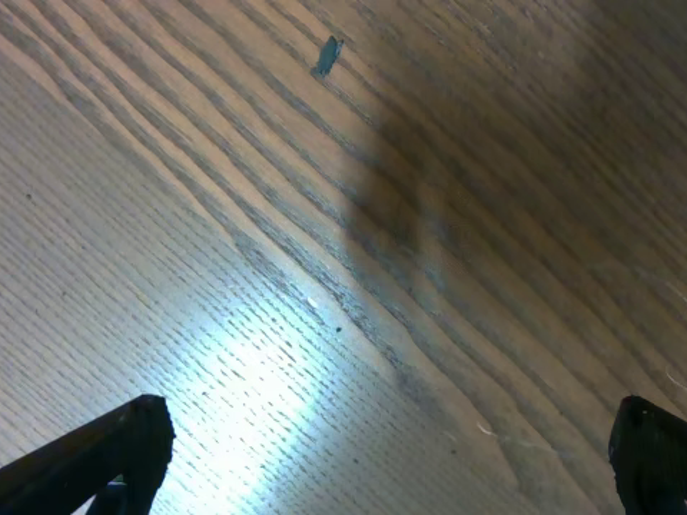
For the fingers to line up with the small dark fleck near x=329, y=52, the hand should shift 18 millimetres left.
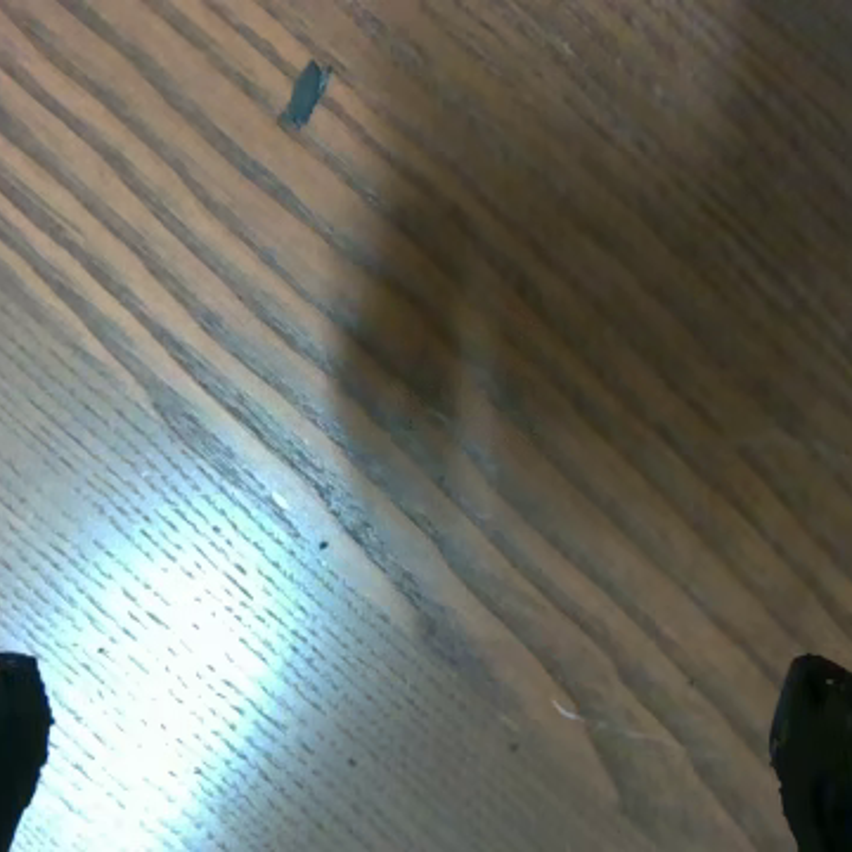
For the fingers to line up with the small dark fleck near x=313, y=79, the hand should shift 17 millimetres left.
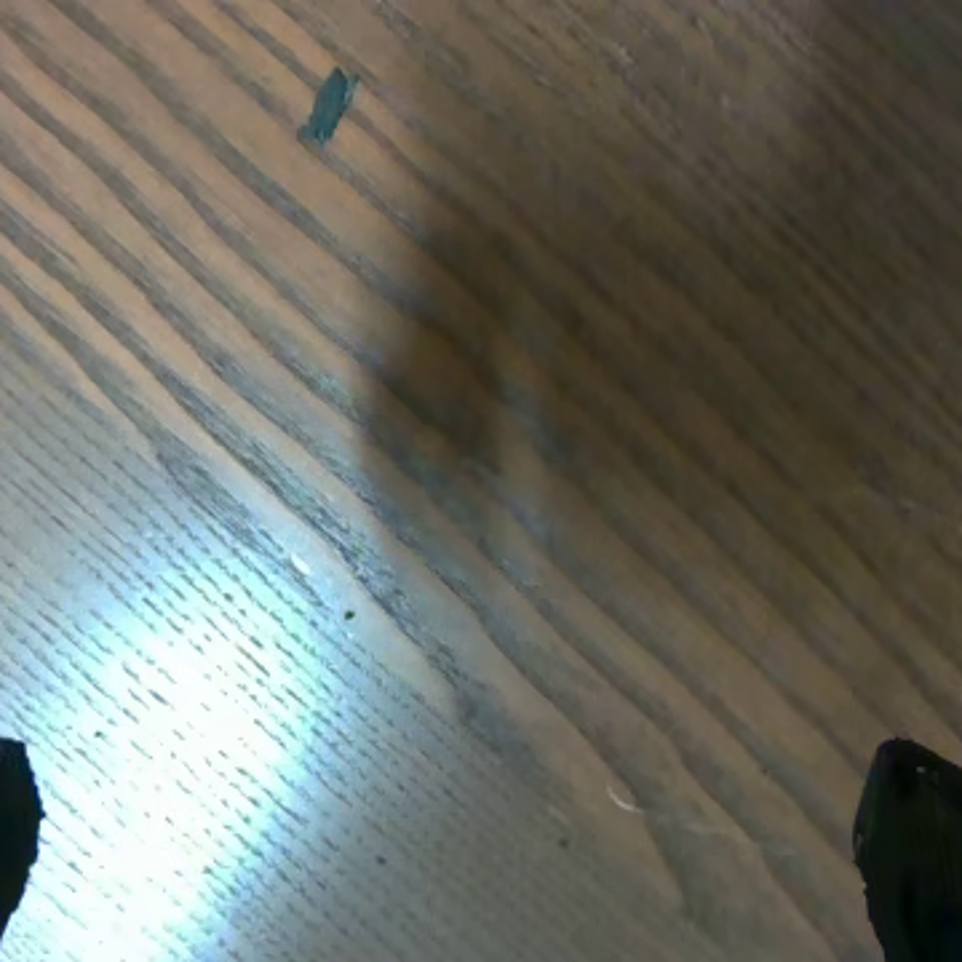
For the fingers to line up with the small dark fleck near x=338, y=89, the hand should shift 17 millimetres left.
